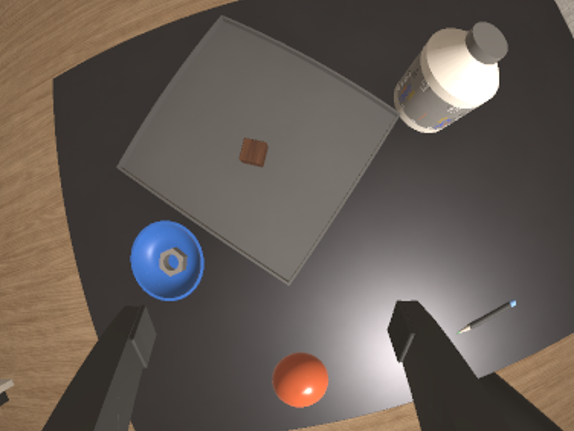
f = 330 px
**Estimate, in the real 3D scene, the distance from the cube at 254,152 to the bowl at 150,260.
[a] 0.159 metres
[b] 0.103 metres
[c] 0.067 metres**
a

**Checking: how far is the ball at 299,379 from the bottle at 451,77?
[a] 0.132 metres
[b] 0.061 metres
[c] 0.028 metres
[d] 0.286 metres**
d

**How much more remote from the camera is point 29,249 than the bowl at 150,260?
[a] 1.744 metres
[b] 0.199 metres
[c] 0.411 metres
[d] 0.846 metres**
d

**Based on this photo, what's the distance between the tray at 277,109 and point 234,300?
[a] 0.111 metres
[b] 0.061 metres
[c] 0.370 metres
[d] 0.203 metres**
d

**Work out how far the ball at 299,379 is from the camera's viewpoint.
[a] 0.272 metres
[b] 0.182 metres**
a

